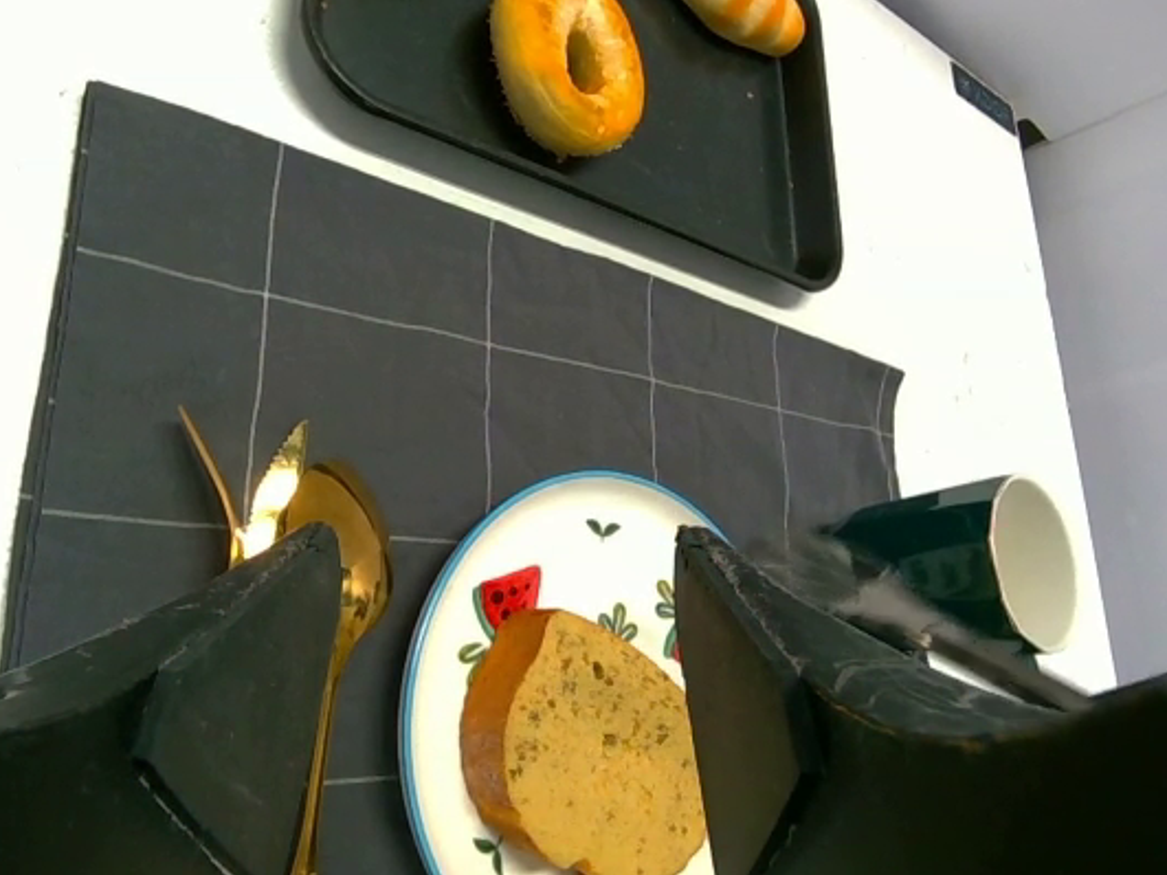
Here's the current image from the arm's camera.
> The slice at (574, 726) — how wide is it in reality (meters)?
Approximately 0.116 m.
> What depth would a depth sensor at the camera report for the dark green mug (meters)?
Roughly 0.386 m.
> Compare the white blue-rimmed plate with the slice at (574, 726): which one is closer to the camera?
That would be the slice.
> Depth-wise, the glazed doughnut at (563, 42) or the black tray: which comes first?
Closer: the glazed doughnut
